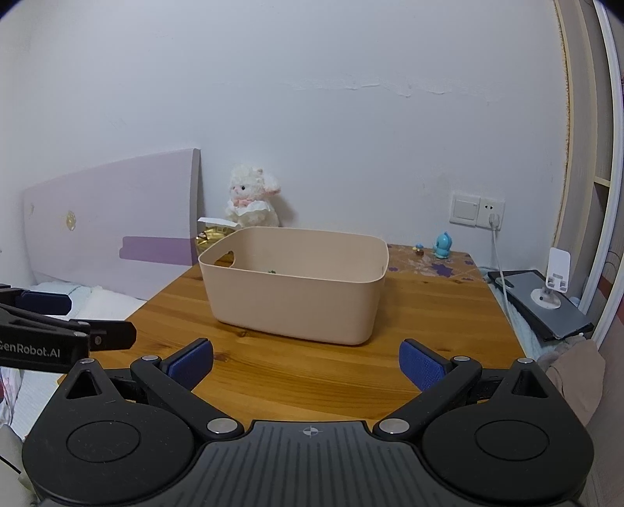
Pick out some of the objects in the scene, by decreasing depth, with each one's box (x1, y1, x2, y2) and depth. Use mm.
white plush toy: [226, 165, 281, 227], 780 mm
white light switch: [449, 195, 480, 226], 760 mm
small gold object: [195, 223, 235, 264], 757 mm
blue figurine: [434, 232, 452, 259], 746 mm
white power outlet: [476, 197, 505, 230], 736 mm
white phone stand: [531, 248, 570, 309], 537 mm
beige plastic storage bin: [199, 227, 388, 345], 388 mm

